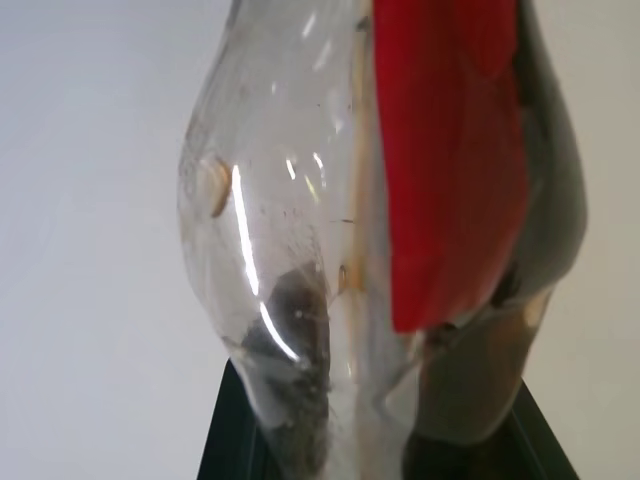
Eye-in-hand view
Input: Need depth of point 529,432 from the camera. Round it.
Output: Maybe 6 centimeters.
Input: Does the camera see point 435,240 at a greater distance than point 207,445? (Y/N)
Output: Y.
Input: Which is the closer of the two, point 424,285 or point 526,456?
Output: The closer one is point 526,456.
